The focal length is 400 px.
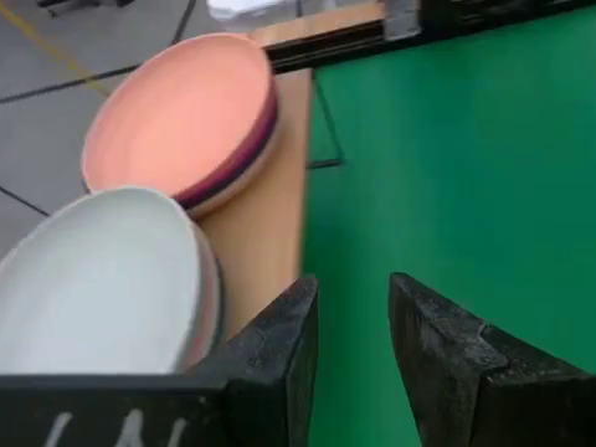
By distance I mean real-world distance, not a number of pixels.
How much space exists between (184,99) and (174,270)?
0.622 ft

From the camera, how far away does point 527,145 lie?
0.468 metres

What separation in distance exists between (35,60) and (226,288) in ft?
12.219

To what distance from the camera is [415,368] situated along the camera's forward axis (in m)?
0.083

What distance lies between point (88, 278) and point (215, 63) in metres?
0.224

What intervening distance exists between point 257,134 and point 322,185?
0.744 ft

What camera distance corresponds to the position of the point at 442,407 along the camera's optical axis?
70mm

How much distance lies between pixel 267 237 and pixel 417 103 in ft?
1.187

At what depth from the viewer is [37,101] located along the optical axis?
279.6cm

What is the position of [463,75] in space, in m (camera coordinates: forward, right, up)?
(0.569, 0.240, 0.214)

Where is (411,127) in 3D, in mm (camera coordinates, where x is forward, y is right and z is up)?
(544, 156, 132)

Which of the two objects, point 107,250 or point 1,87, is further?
point 1,87

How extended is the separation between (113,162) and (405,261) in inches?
12.26

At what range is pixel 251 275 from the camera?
0.306 m

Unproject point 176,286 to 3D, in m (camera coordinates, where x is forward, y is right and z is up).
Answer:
(0.273, -0.081, -0.042)

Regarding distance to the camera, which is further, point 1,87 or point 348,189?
point 1,87

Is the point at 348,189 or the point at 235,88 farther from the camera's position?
the point at 348,189

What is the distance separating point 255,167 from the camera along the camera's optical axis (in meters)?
0.335

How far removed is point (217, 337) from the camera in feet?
0.842

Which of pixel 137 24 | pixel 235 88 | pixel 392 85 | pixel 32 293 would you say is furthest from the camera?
pixel 137 24

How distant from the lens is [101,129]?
39.9 centimetres

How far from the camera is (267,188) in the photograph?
0.350 metres

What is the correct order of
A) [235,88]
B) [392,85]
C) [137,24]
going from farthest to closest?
1. [137,24]
2. [392,85]
3. [235,88]
